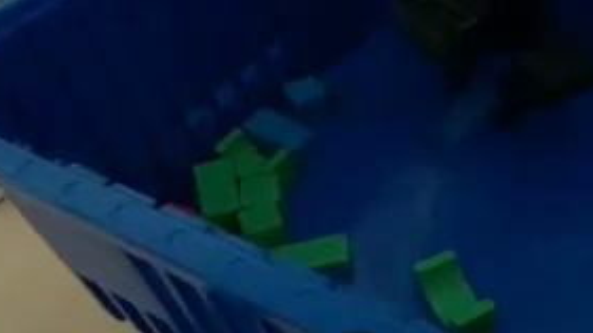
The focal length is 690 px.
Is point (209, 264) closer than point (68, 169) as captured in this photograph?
Yes

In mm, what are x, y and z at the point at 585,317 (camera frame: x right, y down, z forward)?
(185, 96, 408)

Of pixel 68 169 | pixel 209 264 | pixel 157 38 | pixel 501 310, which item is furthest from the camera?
pixel 157 38

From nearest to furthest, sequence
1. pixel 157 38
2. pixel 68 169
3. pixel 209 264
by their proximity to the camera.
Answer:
pixel 209 264 < pixel 68 169 < pixel 157 38

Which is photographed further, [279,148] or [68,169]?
[279,148]

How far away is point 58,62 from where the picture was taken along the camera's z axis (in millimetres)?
479

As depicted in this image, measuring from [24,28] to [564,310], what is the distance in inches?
14.76

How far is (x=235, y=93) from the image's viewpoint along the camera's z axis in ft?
1.936

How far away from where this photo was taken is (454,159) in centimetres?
54.6

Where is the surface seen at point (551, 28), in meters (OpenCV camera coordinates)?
(0.214, -0.118, 0.561)

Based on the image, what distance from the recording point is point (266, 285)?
0.810 ft

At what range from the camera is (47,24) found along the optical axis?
471mm

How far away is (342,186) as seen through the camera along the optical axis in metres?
0.558

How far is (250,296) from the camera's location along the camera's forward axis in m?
0.247

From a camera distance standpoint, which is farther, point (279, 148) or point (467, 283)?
point (279, 148)

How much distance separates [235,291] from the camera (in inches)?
9.89

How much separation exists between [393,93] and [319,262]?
206 millimetres

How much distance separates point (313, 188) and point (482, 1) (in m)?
0.199

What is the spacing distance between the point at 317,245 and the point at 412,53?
0.247 metres

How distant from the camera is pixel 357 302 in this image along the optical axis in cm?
23.1

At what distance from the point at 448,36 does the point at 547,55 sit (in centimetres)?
8.6

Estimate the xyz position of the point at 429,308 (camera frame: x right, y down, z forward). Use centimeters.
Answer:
(8.8, 9.5, 44.7)
